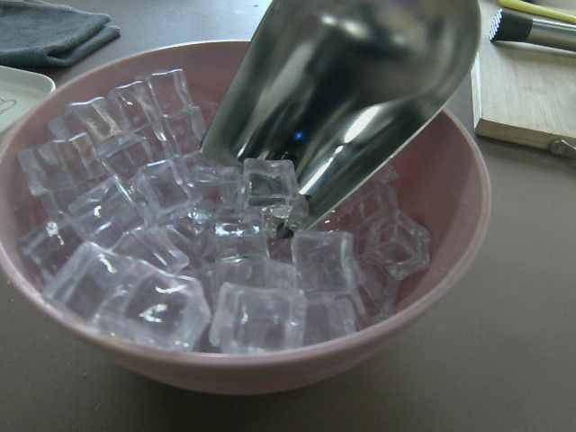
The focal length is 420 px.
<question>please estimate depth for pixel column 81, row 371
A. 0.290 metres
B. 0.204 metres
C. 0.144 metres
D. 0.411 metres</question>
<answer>B. 0.204 metres</answer>
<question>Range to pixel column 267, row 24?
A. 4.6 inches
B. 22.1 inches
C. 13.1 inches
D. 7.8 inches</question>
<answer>D. 7.8 inches</answer>
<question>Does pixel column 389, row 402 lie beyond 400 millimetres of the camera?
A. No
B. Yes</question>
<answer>A. No</answer>
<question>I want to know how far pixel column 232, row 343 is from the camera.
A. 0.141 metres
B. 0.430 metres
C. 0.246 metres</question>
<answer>A. 0.141 metres</answer>
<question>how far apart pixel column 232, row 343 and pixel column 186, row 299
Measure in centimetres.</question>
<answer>2.3 centimetres</answer>
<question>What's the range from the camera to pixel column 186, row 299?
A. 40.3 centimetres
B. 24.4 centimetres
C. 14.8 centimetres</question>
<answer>C. 14.8 centimetres</answer>
